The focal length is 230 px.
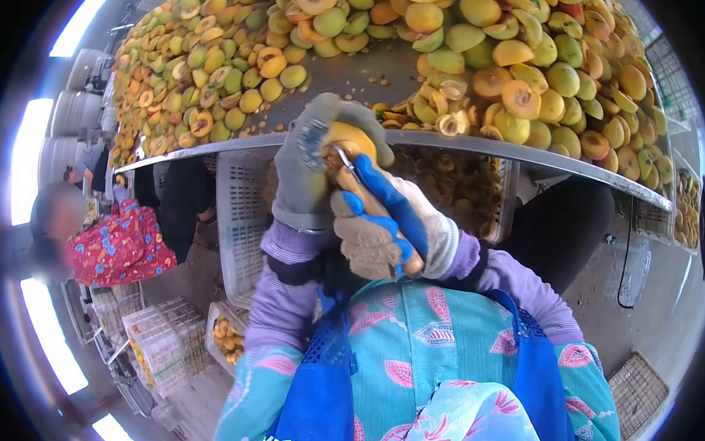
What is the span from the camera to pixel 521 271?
0.221m

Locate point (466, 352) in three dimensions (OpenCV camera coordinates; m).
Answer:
(0.102, 0.119, 0.169)

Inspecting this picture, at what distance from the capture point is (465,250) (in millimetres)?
220

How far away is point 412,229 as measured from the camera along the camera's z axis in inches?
7.86

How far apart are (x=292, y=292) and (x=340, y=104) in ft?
0.698

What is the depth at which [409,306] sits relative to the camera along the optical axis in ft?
0.726

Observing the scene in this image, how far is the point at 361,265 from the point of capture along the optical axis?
0.205m

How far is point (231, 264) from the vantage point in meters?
0.699

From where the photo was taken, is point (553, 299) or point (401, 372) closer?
point (401, 372)

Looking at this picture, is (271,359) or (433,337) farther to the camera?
(271,359)

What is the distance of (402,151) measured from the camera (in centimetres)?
51.6

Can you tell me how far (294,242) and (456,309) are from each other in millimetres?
179

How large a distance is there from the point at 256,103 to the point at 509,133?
0.484 metres

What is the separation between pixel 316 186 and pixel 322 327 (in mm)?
146

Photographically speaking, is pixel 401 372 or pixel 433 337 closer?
pixel 401 372

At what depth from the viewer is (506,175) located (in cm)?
43.3

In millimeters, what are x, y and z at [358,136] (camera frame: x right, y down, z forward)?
(5, -76, 201)

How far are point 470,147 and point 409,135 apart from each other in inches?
3.40

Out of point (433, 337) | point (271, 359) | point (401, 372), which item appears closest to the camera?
point (401, 372)

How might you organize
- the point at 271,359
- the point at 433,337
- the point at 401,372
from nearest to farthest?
the point at 401,372
the point at 433,337
the point at 271,359

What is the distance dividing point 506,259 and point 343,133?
0.228 m

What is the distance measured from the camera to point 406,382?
0.162 meters

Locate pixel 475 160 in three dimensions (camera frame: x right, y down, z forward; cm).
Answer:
(28.2, -14.3, 47.7)
